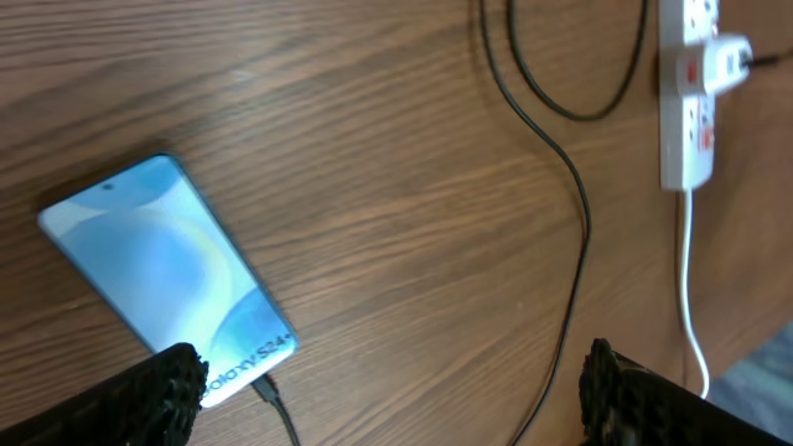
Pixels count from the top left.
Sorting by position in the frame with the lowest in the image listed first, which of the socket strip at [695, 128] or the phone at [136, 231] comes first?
the phone
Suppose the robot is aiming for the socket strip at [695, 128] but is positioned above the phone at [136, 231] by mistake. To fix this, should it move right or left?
right
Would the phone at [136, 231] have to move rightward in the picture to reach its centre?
yes
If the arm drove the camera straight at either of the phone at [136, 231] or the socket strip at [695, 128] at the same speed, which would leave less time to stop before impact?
the phone
